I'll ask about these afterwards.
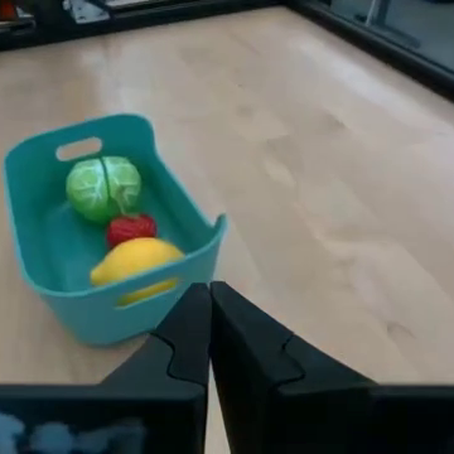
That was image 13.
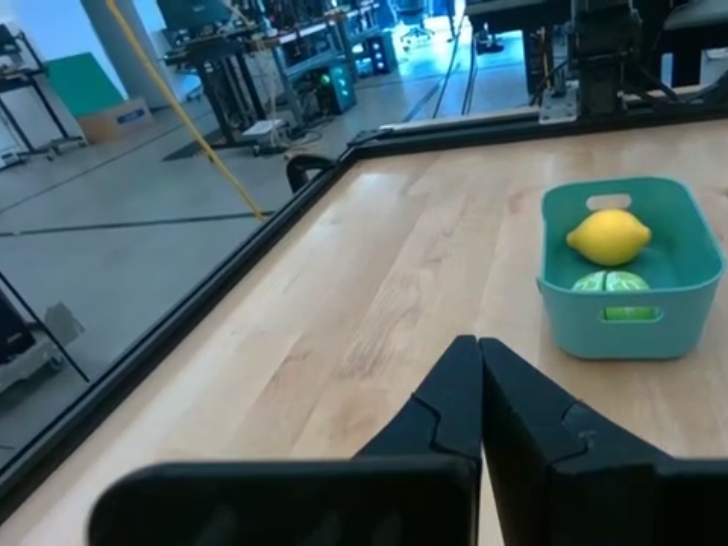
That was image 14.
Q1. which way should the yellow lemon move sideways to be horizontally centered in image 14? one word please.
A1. left

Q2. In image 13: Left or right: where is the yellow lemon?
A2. left

